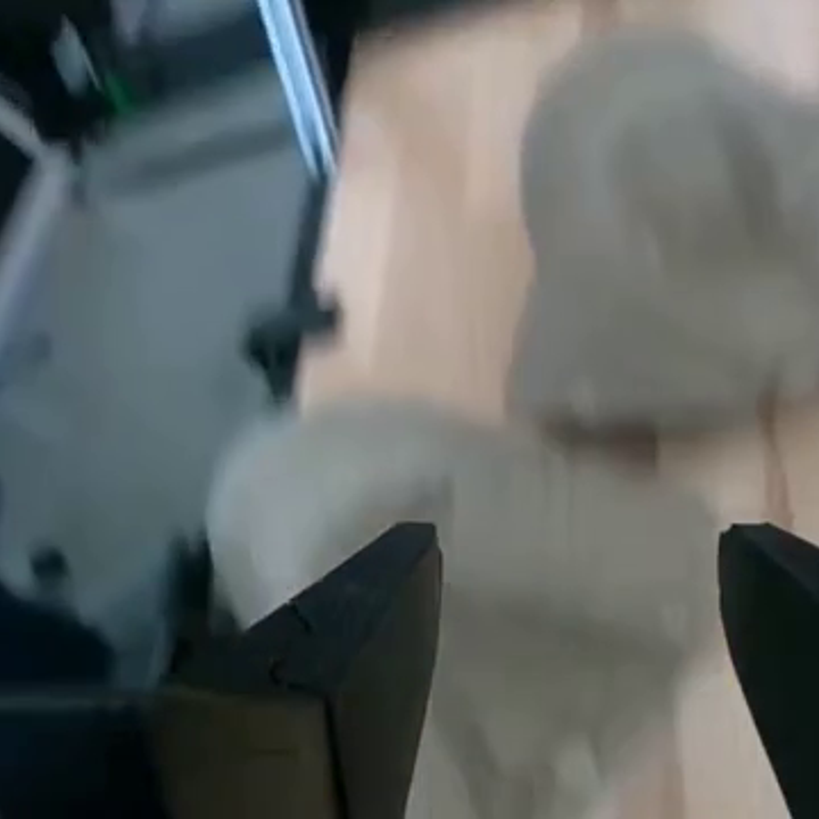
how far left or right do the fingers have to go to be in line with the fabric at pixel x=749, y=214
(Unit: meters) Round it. 0.08 right
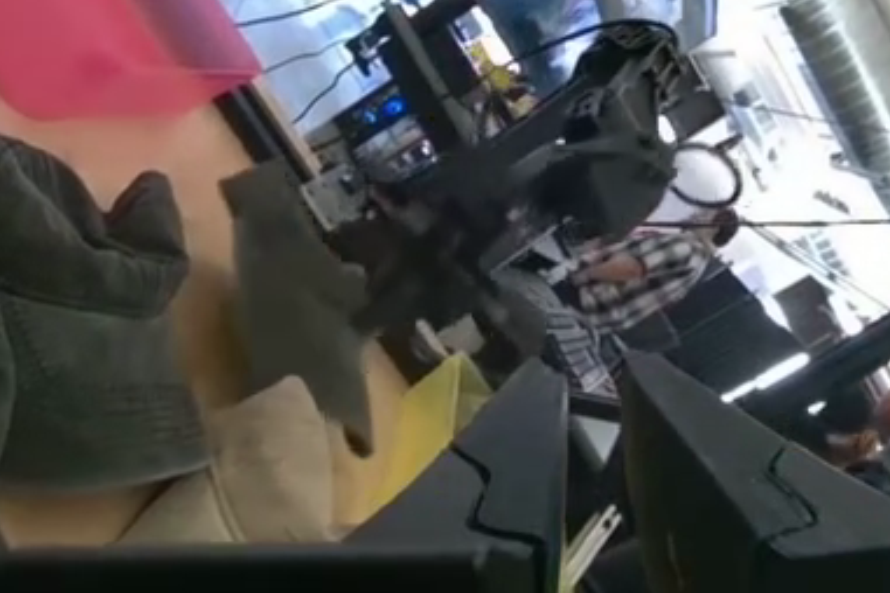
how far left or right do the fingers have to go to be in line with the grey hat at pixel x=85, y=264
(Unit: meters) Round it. 0.20 left
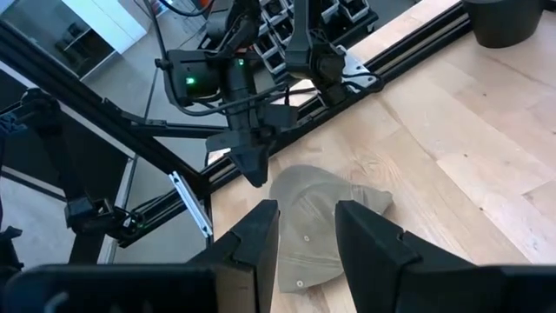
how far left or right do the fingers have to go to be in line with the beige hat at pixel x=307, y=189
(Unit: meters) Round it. 0.04 right
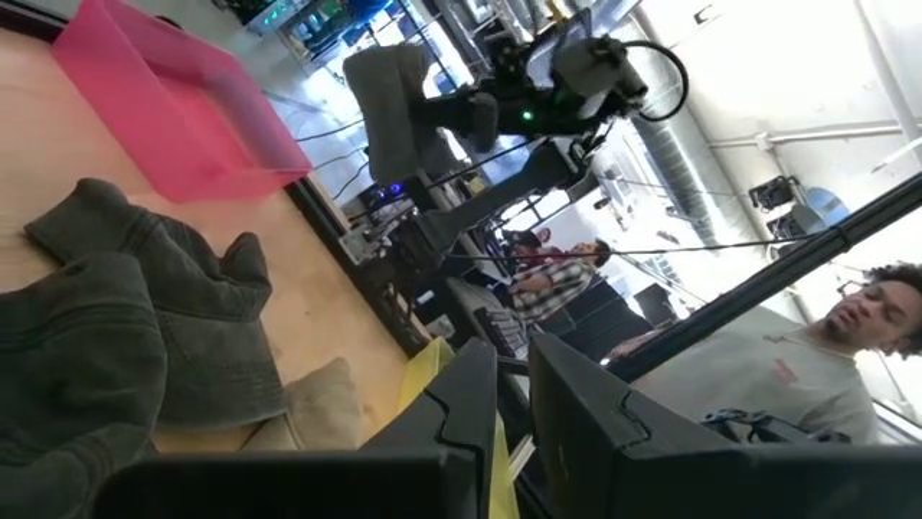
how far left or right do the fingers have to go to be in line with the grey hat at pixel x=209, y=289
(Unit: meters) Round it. 0.19 left
